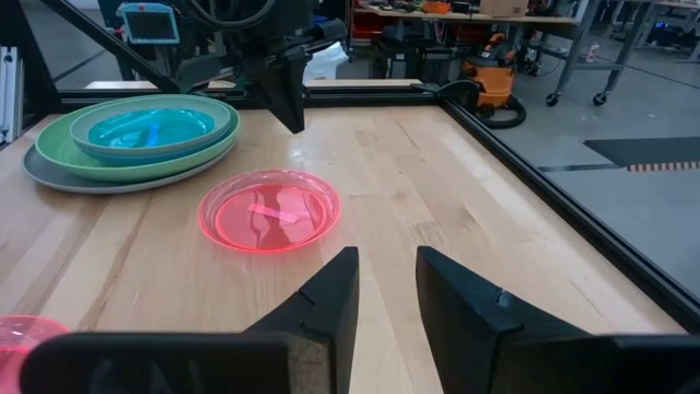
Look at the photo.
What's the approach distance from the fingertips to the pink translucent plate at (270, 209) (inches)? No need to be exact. 11 in forward.
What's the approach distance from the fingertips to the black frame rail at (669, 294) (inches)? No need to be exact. 7 in forward.
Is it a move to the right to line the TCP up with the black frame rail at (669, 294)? yes
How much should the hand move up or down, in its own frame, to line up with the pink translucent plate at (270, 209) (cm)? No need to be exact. The gripper's vertical error to the pink translucent plate at (270, 209), expressed in its own frame, is 10 cm down.
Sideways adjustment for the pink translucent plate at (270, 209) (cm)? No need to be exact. For the pink translucent plate at (270, 209): 11 cm to the left.
